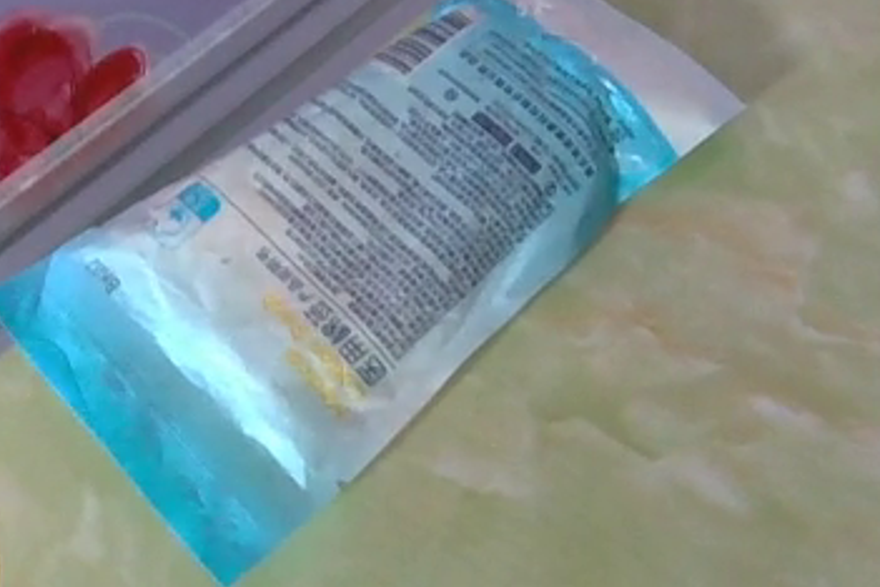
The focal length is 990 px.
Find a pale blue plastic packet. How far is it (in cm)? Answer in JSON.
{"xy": [344, 267], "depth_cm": 22.6}
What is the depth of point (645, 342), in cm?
23.0
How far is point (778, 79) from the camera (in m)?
0.28
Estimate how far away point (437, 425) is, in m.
0.22
